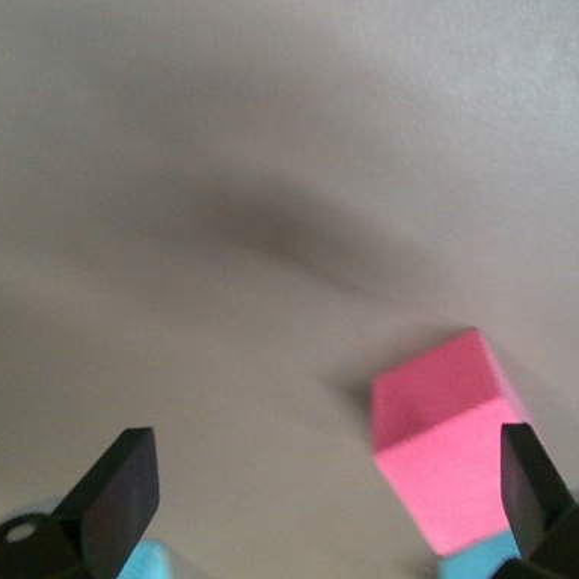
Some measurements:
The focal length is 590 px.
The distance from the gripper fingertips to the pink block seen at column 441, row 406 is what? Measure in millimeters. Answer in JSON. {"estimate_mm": 84}
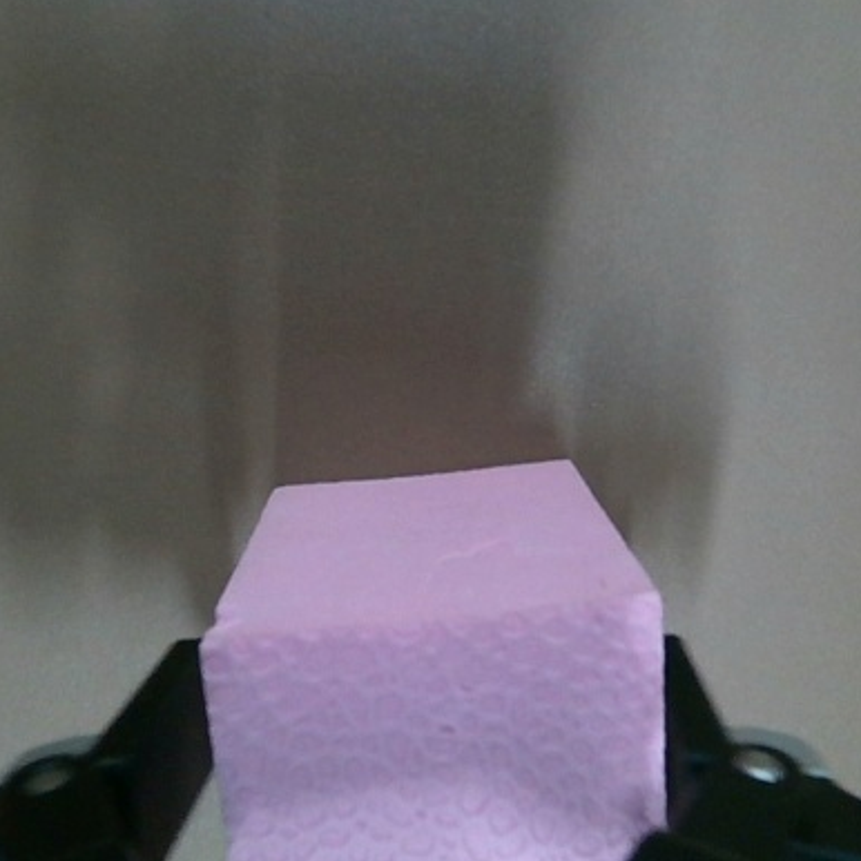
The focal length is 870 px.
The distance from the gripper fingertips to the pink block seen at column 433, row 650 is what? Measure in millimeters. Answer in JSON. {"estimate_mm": 63}
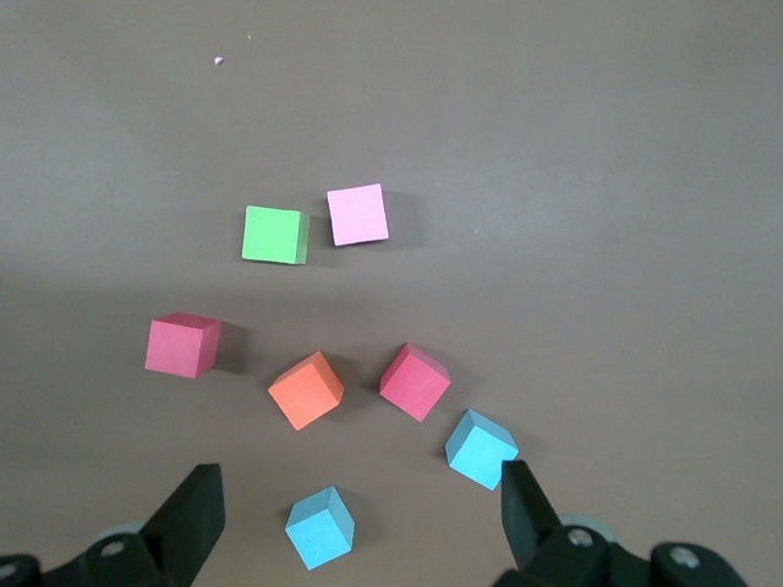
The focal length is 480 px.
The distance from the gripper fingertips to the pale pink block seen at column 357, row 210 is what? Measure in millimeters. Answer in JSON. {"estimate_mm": 379}
